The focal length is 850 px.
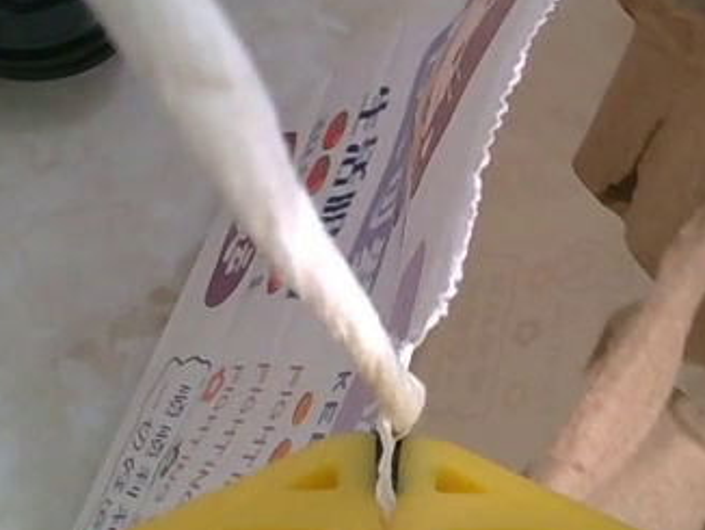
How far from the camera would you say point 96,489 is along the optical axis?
1.043ft

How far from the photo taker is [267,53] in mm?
393

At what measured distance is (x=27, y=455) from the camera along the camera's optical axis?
0.321m

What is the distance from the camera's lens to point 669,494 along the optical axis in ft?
0.553

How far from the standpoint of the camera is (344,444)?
0.294 ft

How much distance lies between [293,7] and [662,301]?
304mm

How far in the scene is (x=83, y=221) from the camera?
13.62 inches

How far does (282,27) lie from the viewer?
0.398 m

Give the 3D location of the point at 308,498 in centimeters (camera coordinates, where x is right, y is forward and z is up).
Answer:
(-0.4, 7.9, -2.1)

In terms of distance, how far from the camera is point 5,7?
0.333 metres

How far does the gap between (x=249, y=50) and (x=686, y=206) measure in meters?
0.263

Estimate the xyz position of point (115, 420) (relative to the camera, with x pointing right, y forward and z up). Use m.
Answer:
(-0.089, 0.334, -0.058)

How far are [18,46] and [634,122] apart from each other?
9.55 inches

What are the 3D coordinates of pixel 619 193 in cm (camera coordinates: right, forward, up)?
(6.1, 19.2, 1.6)

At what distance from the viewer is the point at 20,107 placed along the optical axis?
0.347m
